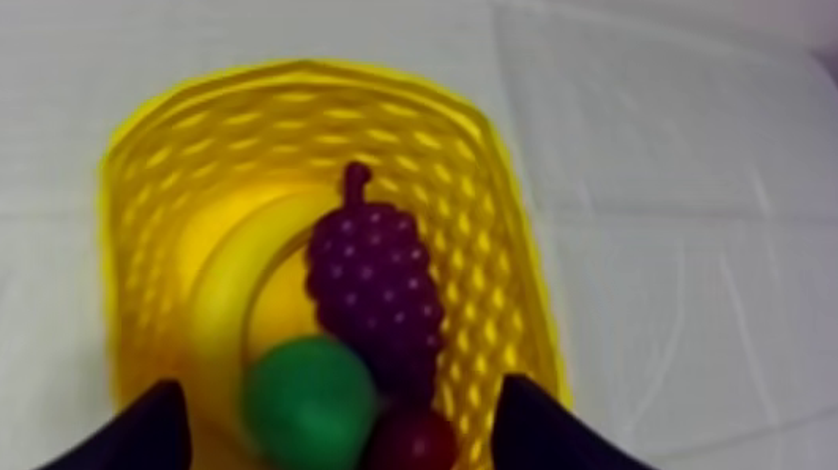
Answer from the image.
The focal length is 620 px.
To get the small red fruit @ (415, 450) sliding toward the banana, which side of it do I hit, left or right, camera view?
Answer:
right
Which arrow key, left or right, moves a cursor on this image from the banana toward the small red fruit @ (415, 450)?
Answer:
right
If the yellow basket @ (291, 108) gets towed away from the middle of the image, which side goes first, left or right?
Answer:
left
